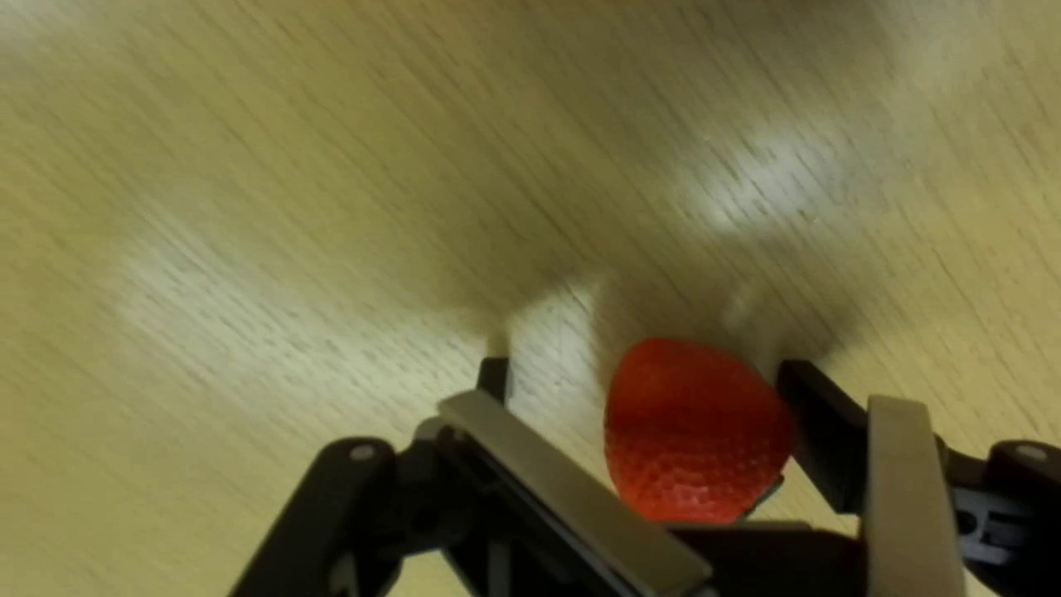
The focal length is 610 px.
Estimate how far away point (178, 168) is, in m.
0.15
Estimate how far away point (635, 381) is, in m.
0.15
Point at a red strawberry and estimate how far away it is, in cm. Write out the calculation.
Location: (698, 419)
Edge pixels: (605, 425), (792, 439)
Size in the image = √((792 − 605)² + (439 − 425)²) = 188 px
Real size ≈ 4.3 cm
Distance from the camera = focal length × real size ÷ size in the image = 610 × 4.3 ÷ 188 = 14.0 cm
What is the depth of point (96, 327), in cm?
16.9
